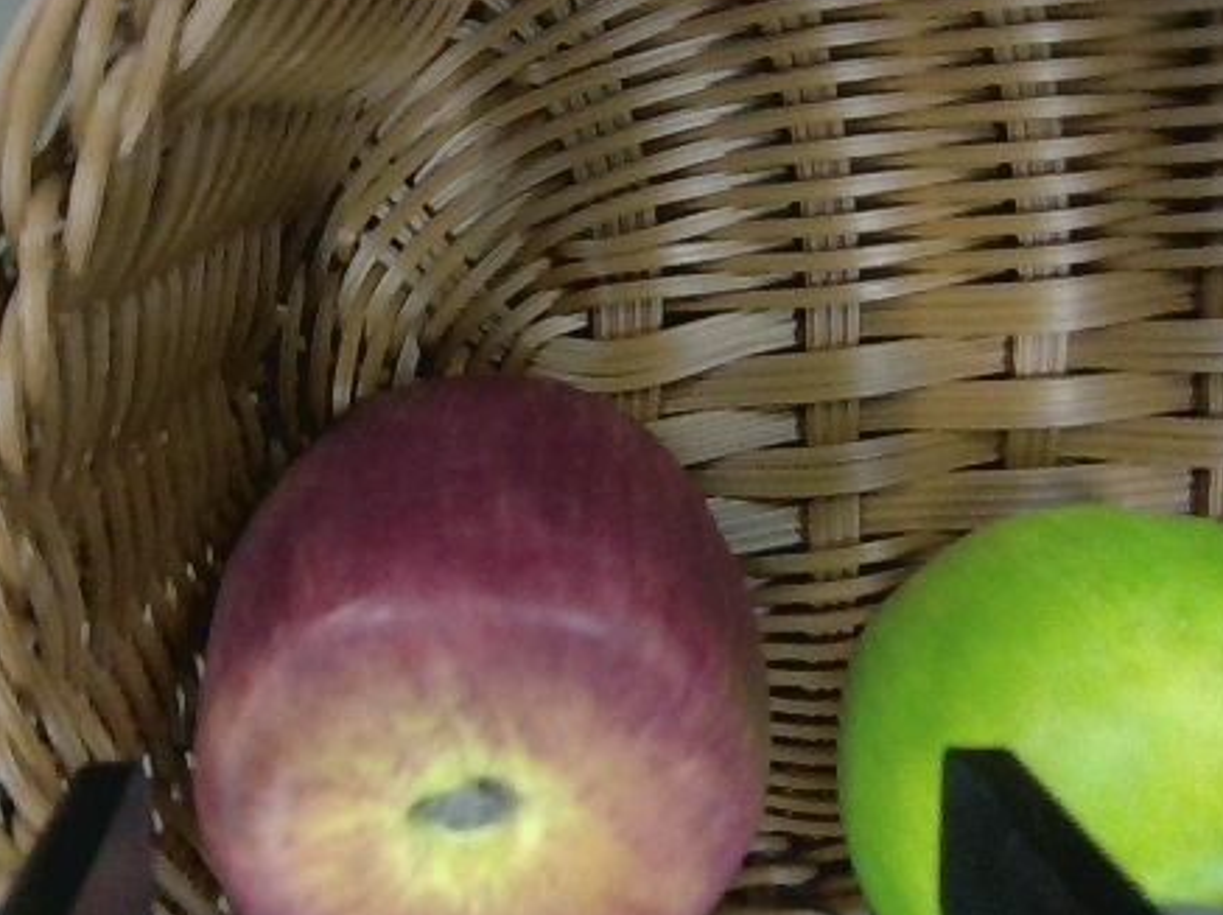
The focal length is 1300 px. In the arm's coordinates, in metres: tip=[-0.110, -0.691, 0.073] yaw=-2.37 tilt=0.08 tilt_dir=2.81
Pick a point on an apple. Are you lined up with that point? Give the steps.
Apple: at (485, 706)
Where the gripper would land: (535, 781)
Error right in the picture: about -0.007 m
Error up in the picture: about 0.012 m
Picture right, in the arm's axes = (cos(yaw), sin(yaw)) = (cos(-2.37), sin(-2.37)) = (-0.717, -0.697)
Picture up, in the arm's axes = (-sin(yaw), cos(yaw)) = (0.697, -0.717)
Move = error right * picture right + error up * picture up = -0.007 * (-0.717, -0.697) + 0.012 * (0.697, -0.717) = (0.013, -0.004) m
New position = tip + move = (-0.110, -0.691) + (0.013, -0.004) = (-0.097, -0.695) m
Length of the move = sqrt(0.013^2 + (-0.004)^2) = 0.014 m
Lined up (within 0.02 m)? 0.014 < 0.02, so yes
